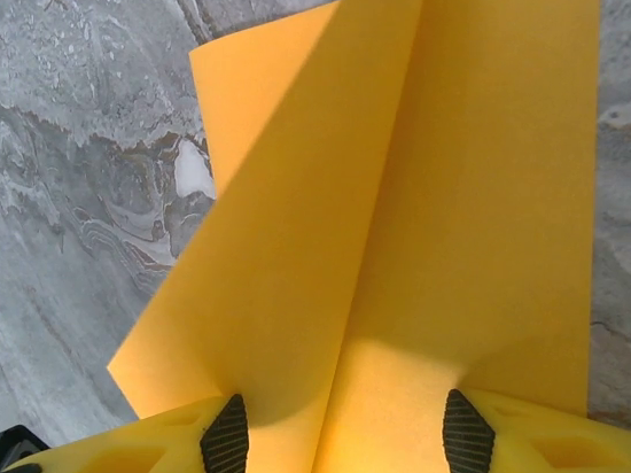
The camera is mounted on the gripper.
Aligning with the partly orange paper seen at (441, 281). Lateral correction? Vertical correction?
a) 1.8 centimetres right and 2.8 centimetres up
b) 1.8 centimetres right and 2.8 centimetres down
a)
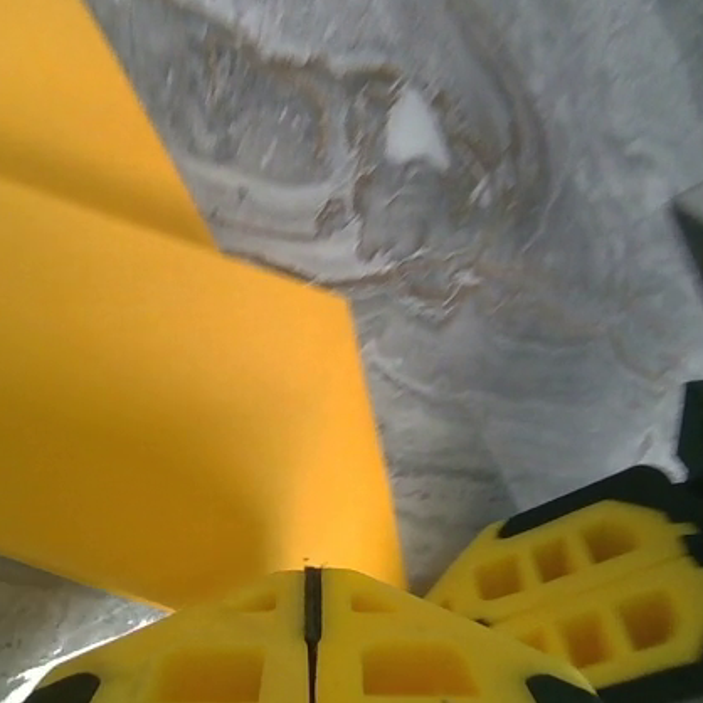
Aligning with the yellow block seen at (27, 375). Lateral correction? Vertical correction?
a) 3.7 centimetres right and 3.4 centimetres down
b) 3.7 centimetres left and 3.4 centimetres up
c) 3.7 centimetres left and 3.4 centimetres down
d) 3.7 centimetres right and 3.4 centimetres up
b)
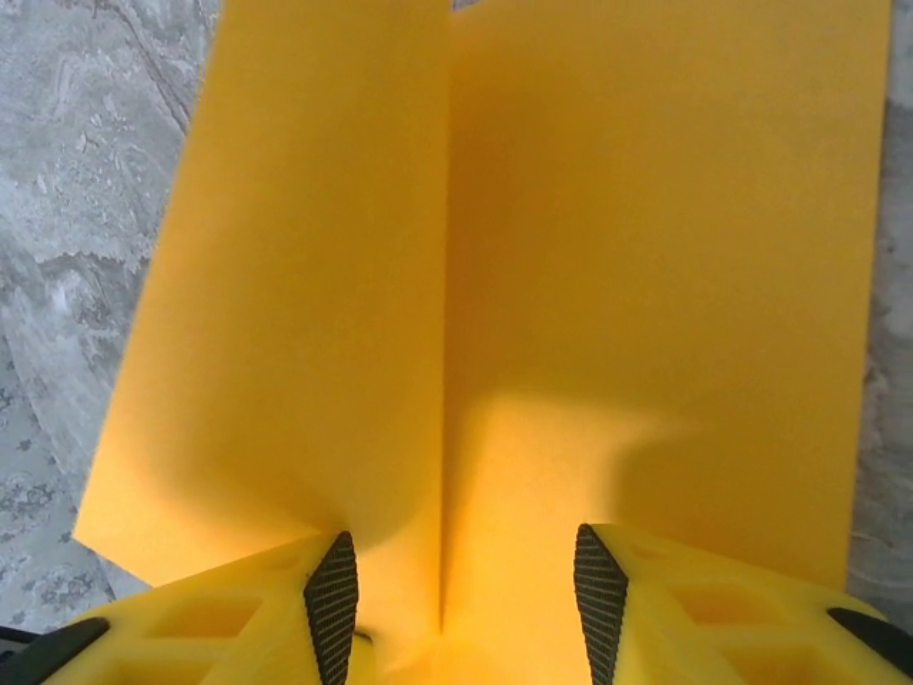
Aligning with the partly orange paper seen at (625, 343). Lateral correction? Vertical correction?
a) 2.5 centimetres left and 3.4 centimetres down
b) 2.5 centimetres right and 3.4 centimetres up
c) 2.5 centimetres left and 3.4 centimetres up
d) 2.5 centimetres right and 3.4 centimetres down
b)
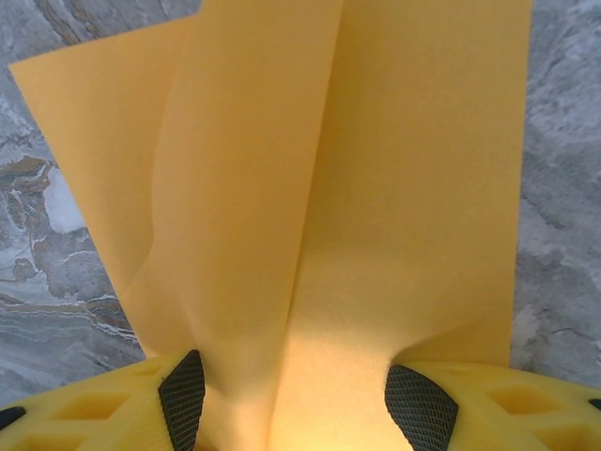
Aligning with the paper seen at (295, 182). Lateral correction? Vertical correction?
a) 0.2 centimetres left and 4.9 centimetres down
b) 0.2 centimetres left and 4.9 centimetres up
b)
